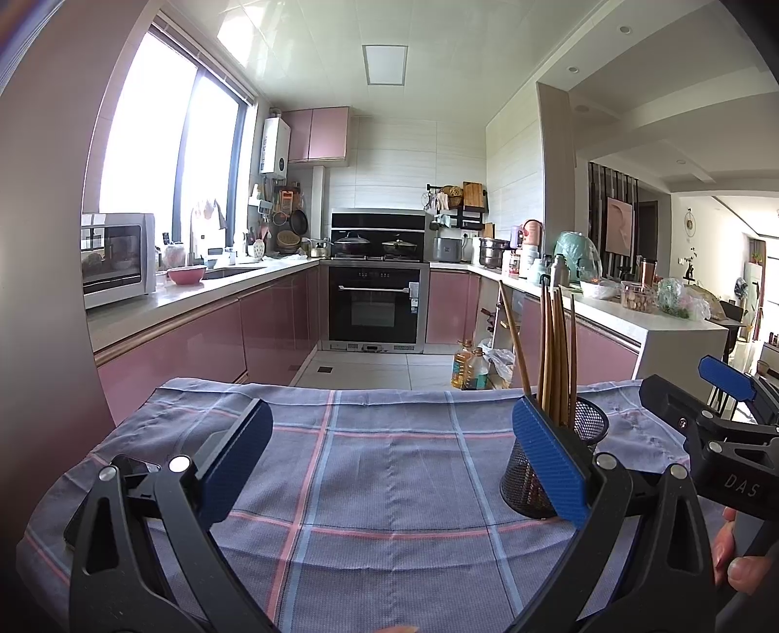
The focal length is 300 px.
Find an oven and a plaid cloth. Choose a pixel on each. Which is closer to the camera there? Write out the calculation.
Oven: pixel (374, 306), depth ≈ 251.0 cm
Plaid cloth: pixel (371, 517), depth ≈ 22.3 cm
Compare the depths: 22.3 < 251.0
Closer: plaid cloth
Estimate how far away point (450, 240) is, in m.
2.527
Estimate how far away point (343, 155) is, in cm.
246.6
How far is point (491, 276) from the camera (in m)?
1.864
